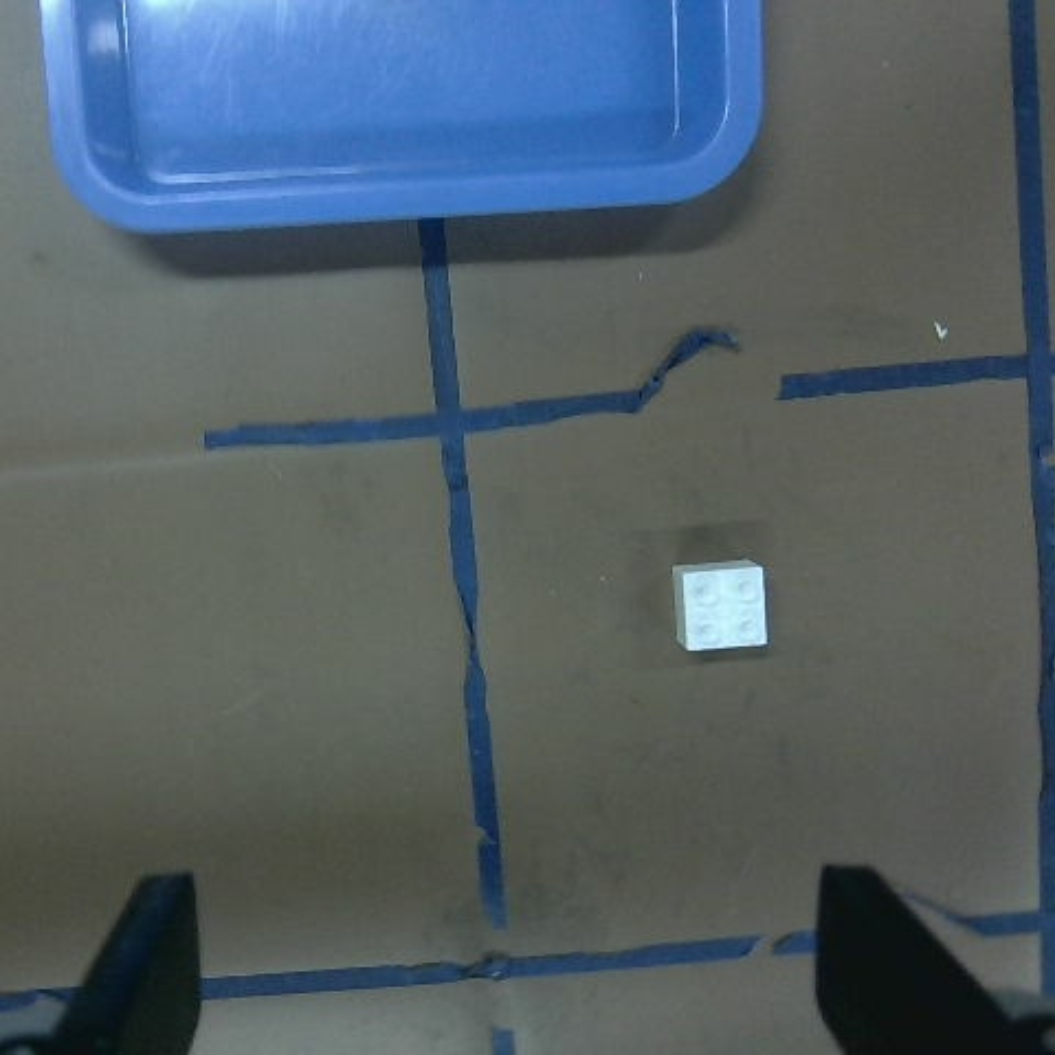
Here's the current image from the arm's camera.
Q: Before the grasp: does the block at (x=717, y=594) fit within a 2.2 centimetres grip aperture?
A: no
